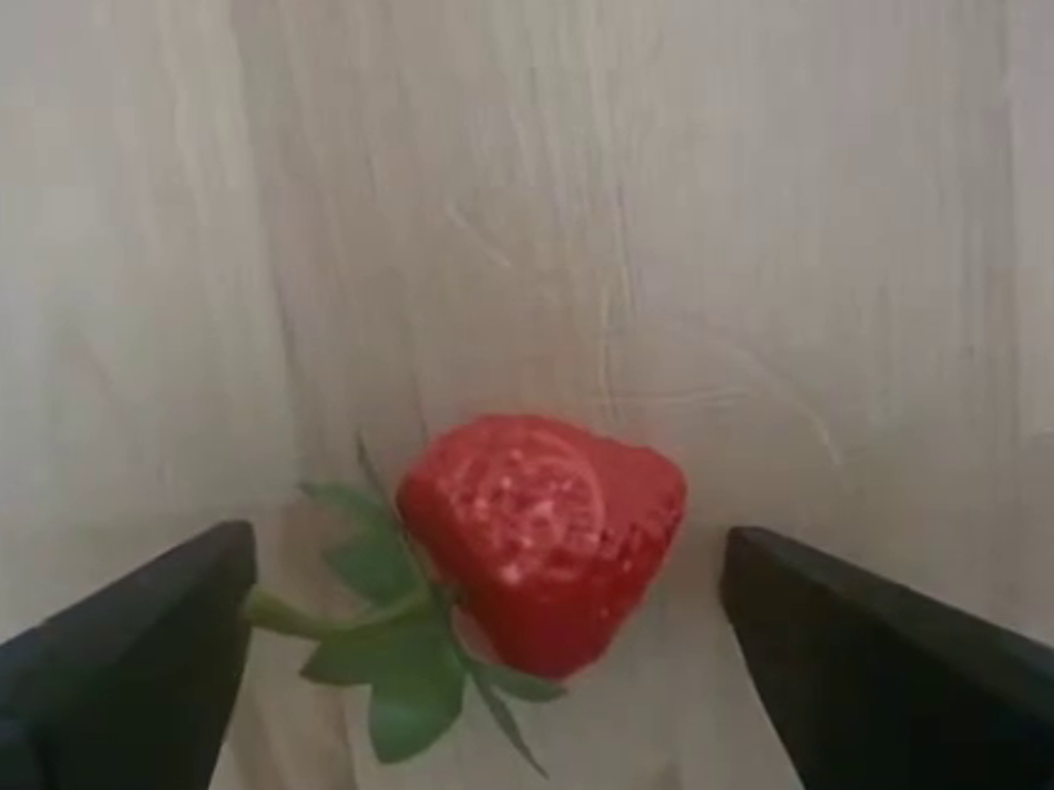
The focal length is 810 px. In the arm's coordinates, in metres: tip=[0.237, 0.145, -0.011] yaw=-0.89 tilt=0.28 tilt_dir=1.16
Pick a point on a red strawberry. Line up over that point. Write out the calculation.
Red strawberry: pixel (538, 540)
Where the gripper would land: (507, 570)
Offset right in the image ~ 0.004 m
Offset up in the image ~ 0.008 m
Image right, in the arm's axes = (cos(yaw), sin(yaw)) = (cos(-0.89), sin(-0.89)) = (0.629, -0.777)
Image up, in the arm's axes = (-sin(yaw), cos(yaw)) = (0.777, 0.629)
Move = offset right * image right + offset up * image up = 0.004 * (0.629, -0.777) + 0.008 * (0.777, 0.629) = (0.009, 0.002) m
New position = tip + move = (0.237, 0.145) + (0.009, 0.002) = (0.246, 0.147) m
Distance to move = sqrt(0.009**2 + 0.002**2) = 0.009 m
Already lined up (within 0.02 m)? 0.009 < 0.02, so yes
